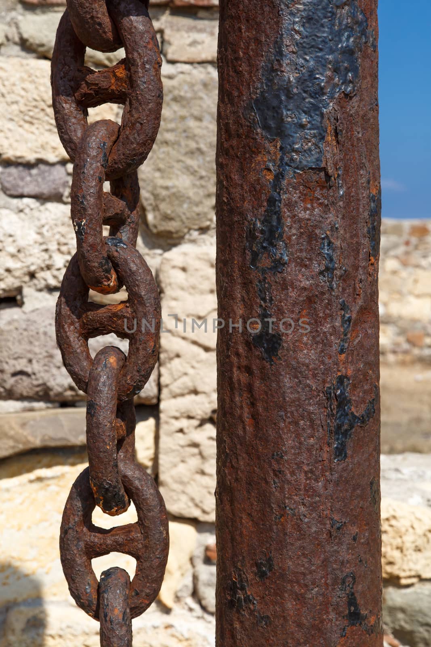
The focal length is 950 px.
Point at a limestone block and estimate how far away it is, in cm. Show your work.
Pixel: (188, 384)
Edges: (188, 516), (190, 244)
Span in pixels = √((190 - 188)² + (516 - 244)²) = 272 px
Physical span ≈ 45.0 cm
Depth = focal length × physical span / span in pixels = 950 × 45.0 / 272 = 157.2 cm
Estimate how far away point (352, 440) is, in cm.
81.8
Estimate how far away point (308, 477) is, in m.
0.807
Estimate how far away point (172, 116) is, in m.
1.547
